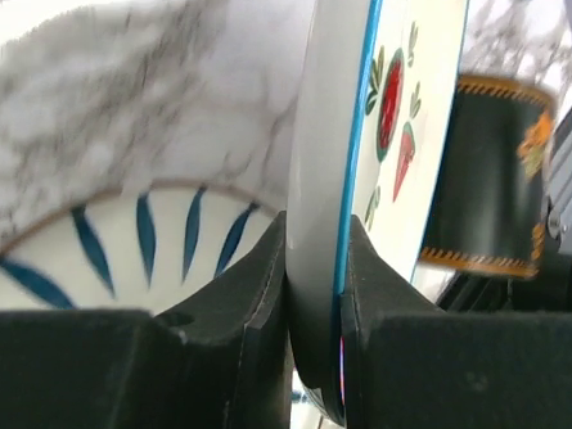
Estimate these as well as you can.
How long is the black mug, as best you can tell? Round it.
Roughly 11cm.
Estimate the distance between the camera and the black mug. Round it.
Roughly 27cm.
